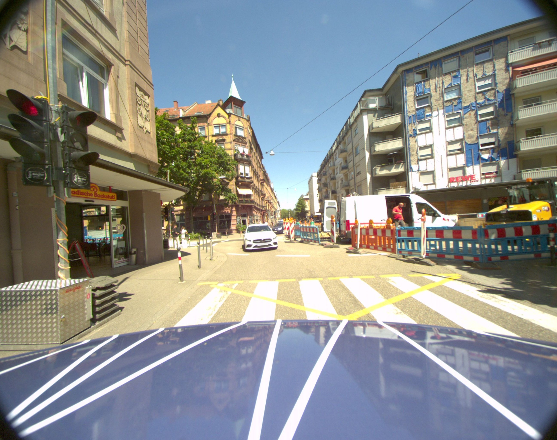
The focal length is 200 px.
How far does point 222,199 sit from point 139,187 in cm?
2384

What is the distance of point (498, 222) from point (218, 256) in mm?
12823

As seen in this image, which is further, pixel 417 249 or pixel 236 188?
pixel 236 188

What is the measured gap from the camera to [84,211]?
10.8 m

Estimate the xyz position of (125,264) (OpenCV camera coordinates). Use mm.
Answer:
(-5508, 1513, 6995)

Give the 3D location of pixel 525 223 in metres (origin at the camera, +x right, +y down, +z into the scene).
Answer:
(9.20, 0.06, 7.31)

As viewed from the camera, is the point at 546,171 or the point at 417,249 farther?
the point at 546,171

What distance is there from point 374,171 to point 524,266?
2111 cm

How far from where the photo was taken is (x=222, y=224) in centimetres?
3017

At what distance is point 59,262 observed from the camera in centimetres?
454

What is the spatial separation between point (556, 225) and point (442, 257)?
3668 millimetres

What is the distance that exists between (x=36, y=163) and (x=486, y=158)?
28269mm

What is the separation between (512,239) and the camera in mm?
4815

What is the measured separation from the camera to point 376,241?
8782 mm

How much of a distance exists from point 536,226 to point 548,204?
1.11m

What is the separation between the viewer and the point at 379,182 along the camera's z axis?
23.8 metres

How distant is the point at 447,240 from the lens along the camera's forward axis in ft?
18.5

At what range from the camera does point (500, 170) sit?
18.2m

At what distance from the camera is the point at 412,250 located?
8790 mm

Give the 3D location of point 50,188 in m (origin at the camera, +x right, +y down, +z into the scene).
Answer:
(-2.90, -0.42, 2.48)

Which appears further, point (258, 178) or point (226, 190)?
point (258, 178)

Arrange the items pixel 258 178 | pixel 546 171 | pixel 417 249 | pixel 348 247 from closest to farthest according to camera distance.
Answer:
pixel 417 249
pixel 348 247
pixel 546 171
pixel 258 178

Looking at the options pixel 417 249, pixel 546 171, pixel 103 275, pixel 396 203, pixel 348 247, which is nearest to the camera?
pixel 103 275
